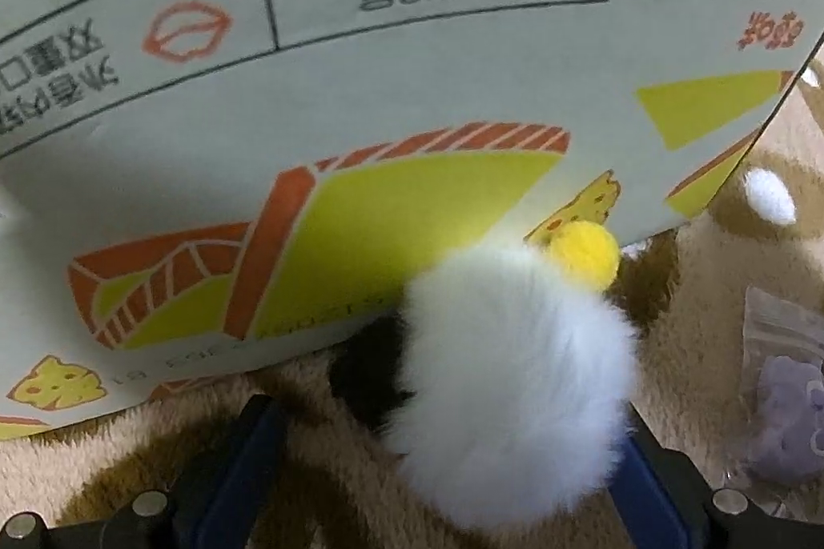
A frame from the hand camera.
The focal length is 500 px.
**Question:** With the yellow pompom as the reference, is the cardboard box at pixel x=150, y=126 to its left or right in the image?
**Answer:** Left

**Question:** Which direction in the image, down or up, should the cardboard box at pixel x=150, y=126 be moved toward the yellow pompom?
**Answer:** Down

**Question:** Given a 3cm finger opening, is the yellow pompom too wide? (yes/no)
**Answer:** No

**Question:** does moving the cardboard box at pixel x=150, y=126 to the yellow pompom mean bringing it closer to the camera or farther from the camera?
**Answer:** Farther

